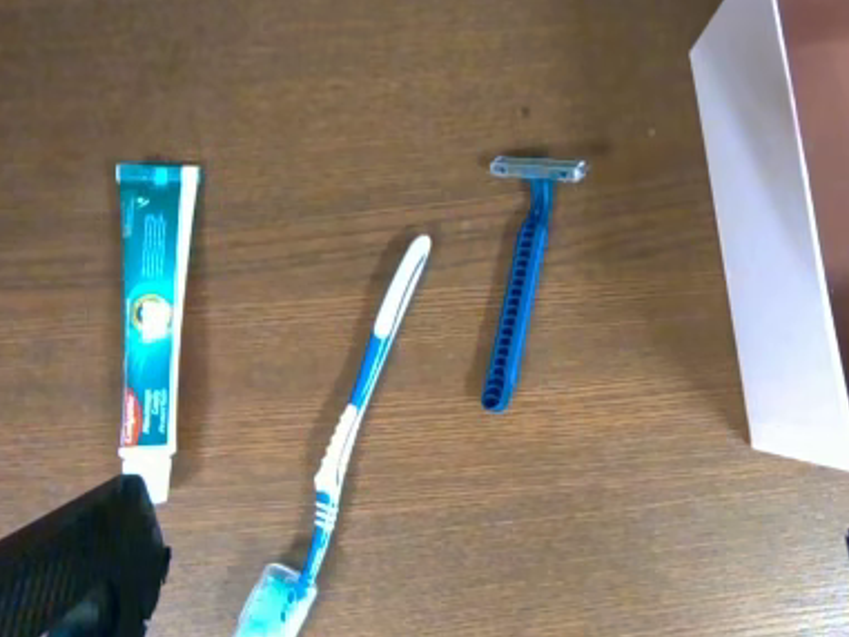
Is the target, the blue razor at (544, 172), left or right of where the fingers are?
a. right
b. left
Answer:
a
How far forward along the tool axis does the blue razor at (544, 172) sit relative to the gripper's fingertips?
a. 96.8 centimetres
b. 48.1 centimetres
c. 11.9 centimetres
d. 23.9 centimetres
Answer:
d
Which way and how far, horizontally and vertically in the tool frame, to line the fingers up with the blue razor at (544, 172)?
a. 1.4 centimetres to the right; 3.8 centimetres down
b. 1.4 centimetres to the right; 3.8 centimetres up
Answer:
a
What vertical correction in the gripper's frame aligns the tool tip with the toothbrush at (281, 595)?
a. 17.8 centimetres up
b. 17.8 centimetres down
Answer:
b
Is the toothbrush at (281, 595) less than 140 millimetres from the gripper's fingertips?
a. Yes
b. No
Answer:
b
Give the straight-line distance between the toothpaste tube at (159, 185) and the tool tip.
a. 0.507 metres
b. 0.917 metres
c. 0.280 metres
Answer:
c
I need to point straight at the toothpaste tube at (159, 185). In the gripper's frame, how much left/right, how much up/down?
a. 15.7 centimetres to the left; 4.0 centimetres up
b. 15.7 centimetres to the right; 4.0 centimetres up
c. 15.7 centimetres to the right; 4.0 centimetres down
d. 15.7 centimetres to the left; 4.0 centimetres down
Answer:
d
